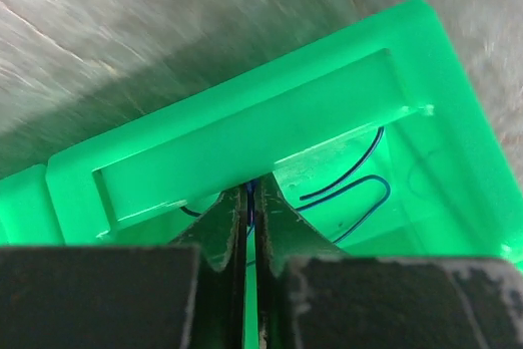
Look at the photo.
[request] How far do the arm's fingertips sit from the green divided bin at (7, 212)? A rough figure will do.
[reply] 3 inches
